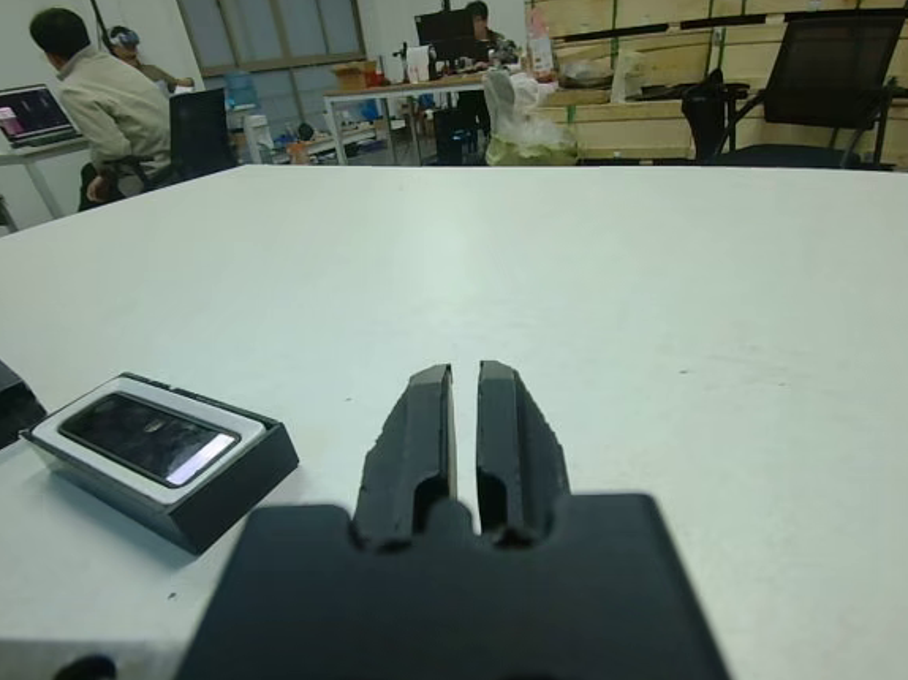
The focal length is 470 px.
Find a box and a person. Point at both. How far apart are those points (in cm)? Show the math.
Box: at (165, 448), depth ~ 17.6 cm
Person: at (102, 100), depth ~ 179.3 cm
Offset in the image plane ~ 175.1 cm
Depth offset = 179.3 - 17.6 = 161.7 cm
Straight-line distance = sqrt(offset in the image plane**2 + depth offset**2) = sqrt(175.1**2 + 161.7**2) = 238.3 cm
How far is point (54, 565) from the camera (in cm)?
16.3
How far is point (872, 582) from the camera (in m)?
0.128
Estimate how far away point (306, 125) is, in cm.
442.3
